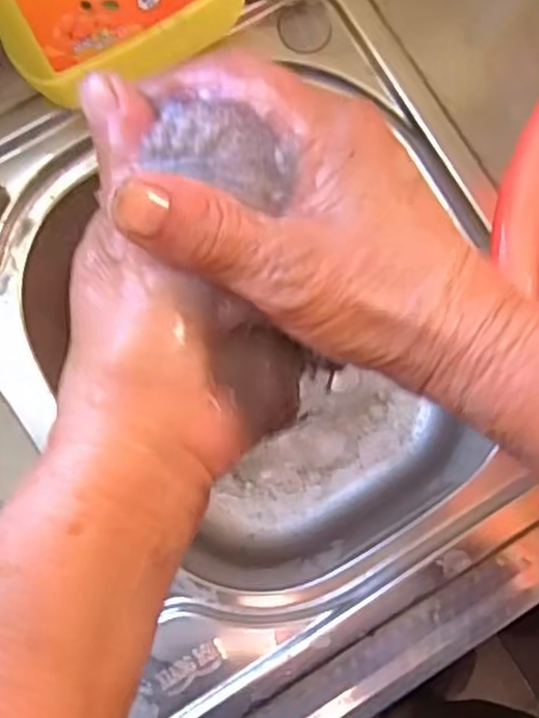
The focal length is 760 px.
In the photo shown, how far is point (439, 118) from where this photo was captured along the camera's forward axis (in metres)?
0.498

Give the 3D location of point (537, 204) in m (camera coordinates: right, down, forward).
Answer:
(0.127, -0.073, 0.354)

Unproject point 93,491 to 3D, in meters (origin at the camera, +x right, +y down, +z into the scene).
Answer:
(-0.046, 0.035, 0.203)

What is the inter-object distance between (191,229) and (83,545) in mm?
87

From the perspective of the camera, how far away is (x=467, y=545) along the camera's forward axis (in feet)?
1.511

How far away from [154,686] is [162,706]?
0.042ft

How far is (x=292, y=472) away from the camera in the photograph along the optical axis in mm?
643

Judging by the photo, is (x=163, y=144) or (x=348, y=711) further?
(x=348, y=711)

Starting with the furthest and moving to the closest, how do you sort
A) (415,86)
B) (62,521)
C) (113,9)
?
(415,86), (113,9), (62,521)

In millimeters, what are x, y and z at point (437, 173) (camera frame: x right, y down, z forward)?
(114, -125, 509)

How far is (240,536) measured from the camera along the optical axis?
0.621 metres

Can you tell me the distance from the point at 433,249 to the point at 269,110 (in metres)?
0.061

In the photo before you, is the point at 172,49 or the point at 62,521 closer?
the point at 62,521

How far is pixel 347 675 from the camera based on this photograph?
452mm

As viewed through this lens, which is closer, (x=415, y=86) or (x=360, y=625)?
(x=360, y=625)

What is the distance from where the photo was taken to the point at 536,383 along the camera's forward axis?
7.76 inches

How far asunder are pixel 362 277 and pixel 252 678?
0.329 m

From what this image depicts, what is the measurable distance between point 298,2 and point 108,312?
38.5cm

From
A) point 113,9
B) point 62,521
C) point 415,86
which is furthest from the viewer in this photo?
point 415,86

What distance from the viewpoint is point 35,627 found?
0.196 m

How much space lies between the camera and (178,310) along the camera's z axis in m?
0.212

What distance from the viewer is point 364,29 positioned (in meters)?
0.504
